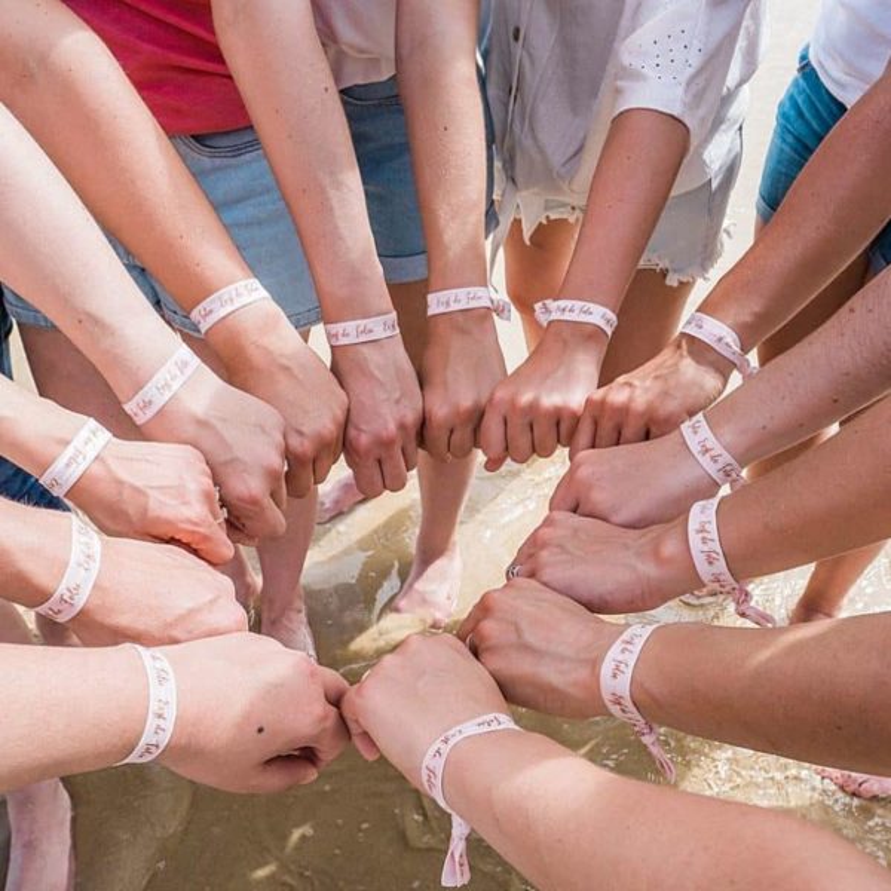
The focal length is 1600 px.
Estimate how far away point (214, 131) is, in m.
1.192
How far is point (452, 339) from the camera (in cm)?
117.2
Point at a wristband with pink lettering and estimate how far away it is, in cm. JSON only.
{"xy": [435, 790], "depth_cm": 101.0}
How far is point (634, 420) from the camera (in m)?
1.151
